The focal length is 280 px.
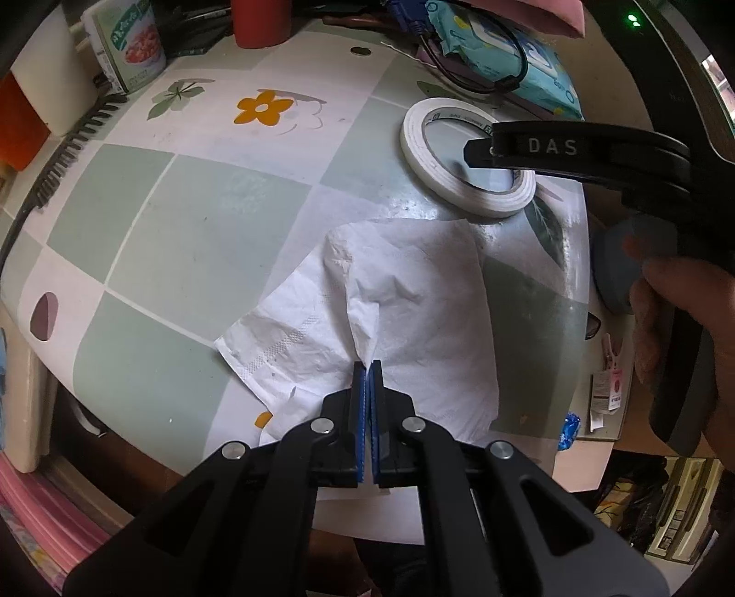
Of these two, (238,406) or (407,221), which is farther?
(407,221)

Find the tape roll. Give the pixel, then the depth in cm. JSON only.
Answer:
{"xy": [441, 184], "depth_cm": 14.5}

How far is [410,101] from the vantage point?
17.2cm

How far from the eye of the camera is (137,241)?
119mm

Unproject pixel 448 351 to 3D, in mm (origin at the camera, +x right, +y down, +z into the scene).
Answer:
(39, 25, 129)

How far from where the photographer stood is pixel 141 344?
4.20 inches

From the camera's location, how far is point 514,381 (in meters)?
0.13

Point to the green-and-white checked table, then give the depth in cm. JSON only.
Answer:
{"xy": [184, 221], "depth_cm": 12.6}

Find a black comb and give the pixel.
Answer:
(69, 152)

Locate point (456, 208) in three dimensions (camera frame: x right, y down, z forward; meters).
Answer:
(0.053, -0.053, 0.153)

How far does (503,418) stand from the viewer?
0.13 m

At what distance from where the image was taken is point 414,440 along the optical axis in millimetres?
71

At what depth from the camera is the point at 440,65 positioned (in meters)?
0.17

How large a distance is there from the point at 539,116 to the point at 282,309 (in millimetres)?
296

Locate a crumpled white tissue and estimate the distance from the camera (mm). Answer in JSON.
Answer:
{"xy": [414, 312], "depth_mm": 129}

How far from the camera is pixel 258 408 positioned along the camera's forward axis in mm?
110

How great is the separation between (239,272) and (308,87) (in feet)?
0.48

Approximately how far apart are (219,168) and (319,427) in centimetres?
14.6

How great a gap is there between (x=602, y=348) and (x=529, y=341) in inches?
13.01

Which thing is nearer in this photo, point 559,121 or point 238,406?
point 559,121
